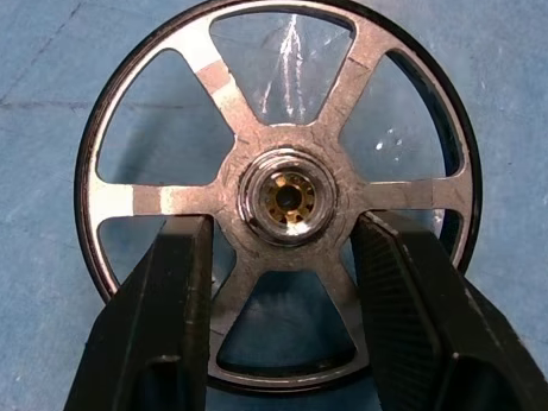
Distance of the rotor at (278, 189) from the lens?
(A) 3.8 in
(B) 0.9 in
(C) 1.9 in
(A)

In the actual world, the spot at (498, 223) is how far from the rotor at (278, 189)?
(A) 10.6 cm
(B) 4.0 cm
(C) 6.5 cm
(C)

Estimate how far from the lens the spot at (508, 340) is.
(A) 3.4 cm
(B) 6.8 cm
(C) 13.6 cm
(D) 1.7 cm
(B)

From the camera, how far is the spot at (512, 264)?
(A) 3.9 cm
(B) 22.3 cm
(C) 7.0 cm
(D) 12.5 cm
(D)

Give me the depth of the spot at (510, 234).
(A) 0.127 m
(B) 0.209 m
(A)

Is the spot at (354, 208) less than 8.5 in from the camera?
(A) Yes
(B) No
(A)

